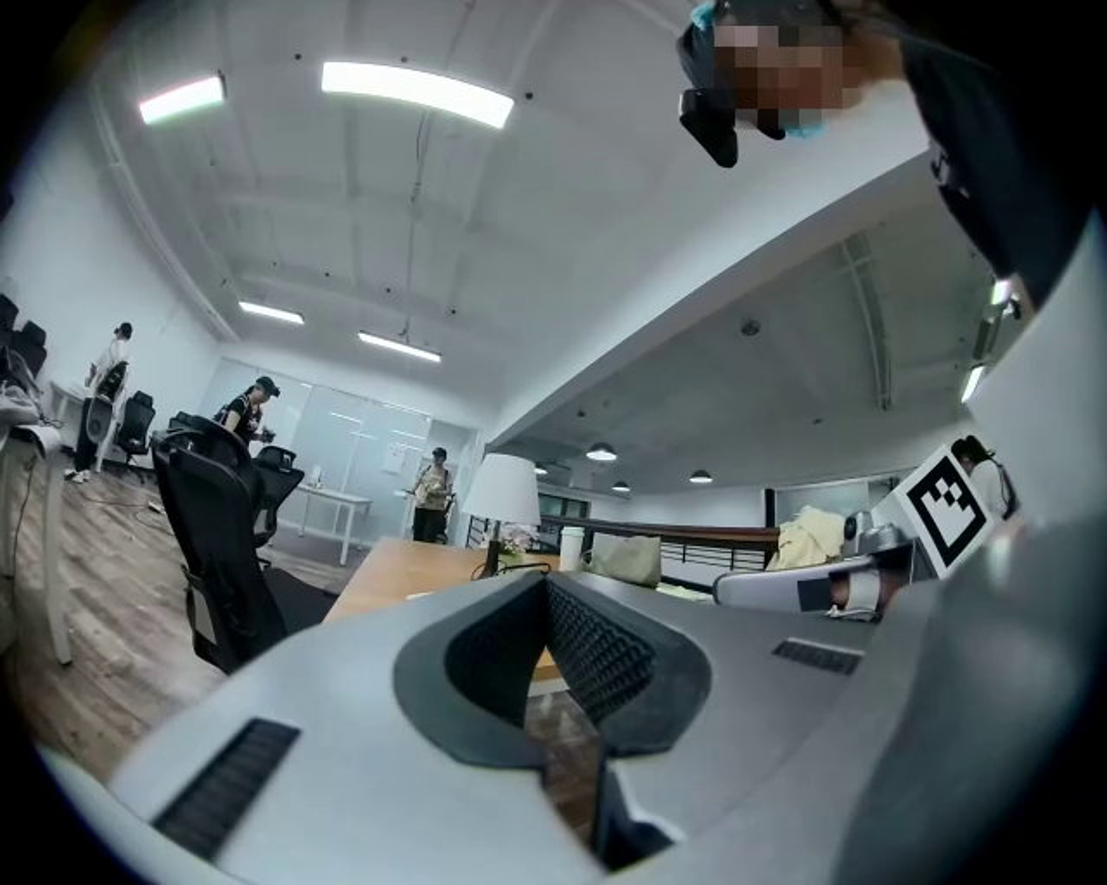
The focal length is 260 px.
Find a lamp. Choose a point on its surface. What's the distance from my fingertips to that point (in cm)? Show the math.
Where the fingertips would meet: at (568, 563), depth ≈ 11.0 cm
Lamp: at (505, 486), depth ≈ 63.3 cm
Ahead = object depth - fingertip depth = 63.3 - 11.0 = 52.3 cm
Right of the fingertips ≈ -11.7 cm
Down from the fingertips ≈ 5.3 cm
Total distance = sqrt(ahead^2 + right^2 + down^2) = sqrt(52.3^2 + (-11.7)^2 + 5.3^2) = 53.9 cm
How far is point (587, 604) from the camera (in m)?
0.075
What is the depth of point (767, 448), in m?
4.407
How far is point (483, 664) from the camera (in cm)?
6.2
